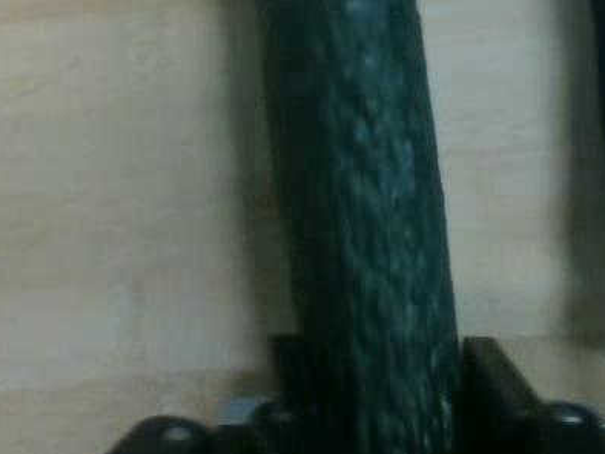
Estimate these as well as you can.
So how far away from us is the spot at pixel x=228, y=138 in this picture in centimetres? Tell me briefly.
Roughly 23.1 cm from the viewpoint.
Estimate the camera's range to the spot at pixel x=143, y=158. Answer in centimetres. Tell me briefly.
Maybe 22.9 cm.
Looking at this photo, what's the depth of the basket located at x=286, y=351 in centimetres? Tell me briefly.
I can't spot any basket.
